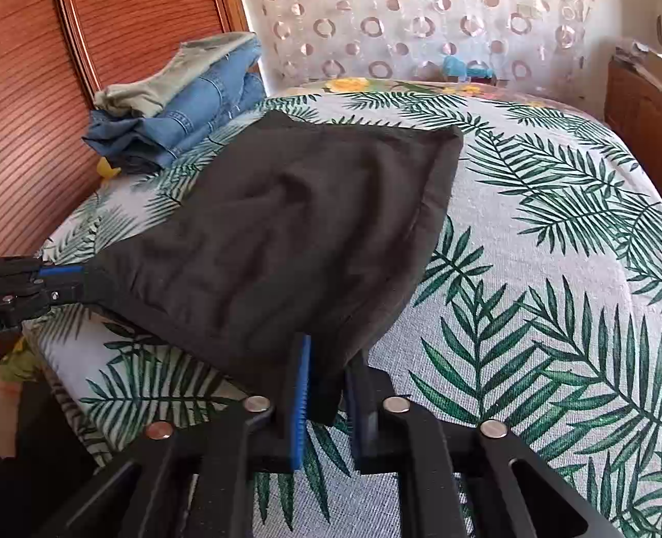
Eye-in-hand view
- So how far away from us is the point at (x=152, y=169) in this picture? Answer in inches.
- 13.5 in.
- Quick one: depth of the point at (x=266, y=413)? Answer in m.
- 0.074 m.
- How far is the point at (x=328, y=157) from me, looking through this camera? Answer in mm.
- 242 mm.
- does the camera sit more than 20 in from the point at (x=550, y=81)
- Yes.
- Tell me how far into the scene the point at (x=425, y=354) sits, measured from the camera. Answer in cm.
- 13.5 cm.
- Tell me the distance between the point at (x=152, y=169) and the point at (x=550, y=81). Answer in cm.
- 215.4 cm.
